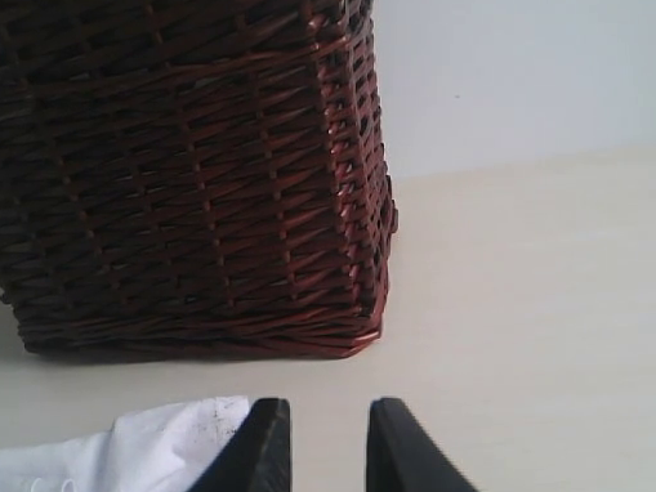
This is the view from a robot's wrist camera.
Prompt: Robot self-check: advance 20 inches in gripper direction; still short of the basket @ (155, 153)?
Response: no

Prompt: Shift the hand to face the basket @ (155, 153): how much over and up or down? [inches]
Response: left: 3.8 inches, up: 0.3 inches

